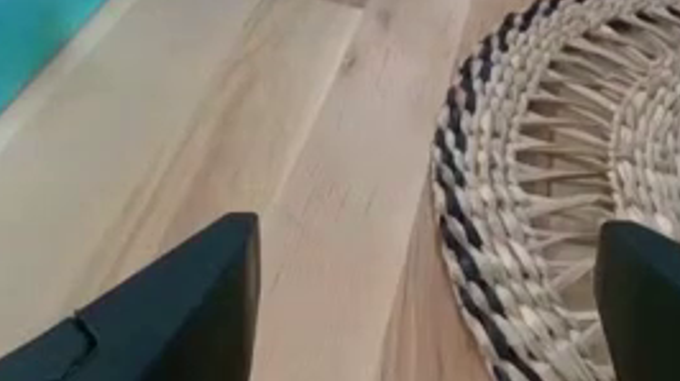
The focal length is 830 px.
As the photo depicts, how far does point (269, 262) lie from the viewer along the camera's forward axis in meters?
0.253

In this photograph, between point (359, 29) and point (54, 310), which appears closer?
point (54, 310)

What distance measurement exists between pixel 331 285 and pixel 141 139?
87 millimetres

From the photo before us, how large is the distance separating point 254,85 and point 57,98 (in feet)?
0.232

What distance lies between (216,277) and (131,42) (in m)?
0.258

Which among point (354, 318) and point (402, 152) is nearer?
point (354, 318)

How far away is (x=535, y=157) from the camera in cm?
29.6

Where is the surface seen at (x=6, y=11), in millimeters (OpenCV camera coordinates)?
(-107, -58, 265)

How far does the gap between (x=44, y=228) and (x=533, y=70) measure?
0.197 m

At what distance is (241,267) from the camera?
9.5 cm

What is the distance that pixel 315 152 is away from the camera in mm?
292

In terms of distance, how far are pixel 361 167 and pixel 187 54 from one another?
3.46 inches

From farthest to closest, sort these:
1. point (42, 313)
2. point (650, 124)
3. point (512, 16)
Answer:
point (512, 16), point (650, 124), point (42, 313)

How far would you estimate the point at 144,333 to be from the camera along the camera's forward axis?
74 millimetres

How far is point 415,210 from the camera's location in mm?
276

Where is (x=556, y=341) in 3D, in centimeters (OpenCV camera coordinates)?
(6.1, 4.2, 23.6)

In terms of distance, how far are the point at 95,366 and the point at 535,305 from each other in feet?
0.637

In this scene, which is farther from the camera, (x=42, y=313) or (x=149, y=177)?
(x=149, y=177)

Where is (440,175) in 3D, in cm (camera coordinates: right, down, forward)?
(3.5, -0.6, 28.3)

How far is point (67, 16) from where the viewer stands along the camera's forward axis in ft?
1.023

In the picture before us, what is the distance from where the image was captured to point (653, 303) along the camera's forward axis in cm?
9.1

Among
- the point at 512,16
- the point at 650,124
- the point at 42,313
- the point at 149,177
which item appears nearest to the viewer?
the point at 42,313

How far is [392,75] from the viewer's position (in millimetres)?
331
